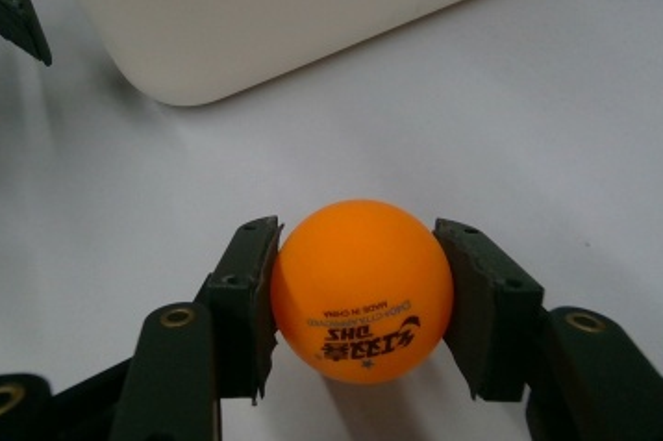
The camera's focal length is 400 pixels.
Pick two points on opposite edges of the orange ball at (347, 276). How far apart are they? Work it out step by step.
Physical size ≈ 3.3 cm
Edge pixels: (297, 226), (427, 356)
Size in pixels = √((427 − 297)² + (356 − 226)²) = 184 px
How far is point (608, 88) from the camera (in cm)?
17.1
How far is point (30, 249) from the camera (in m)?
0.154
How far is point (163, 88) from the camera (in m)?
0.166
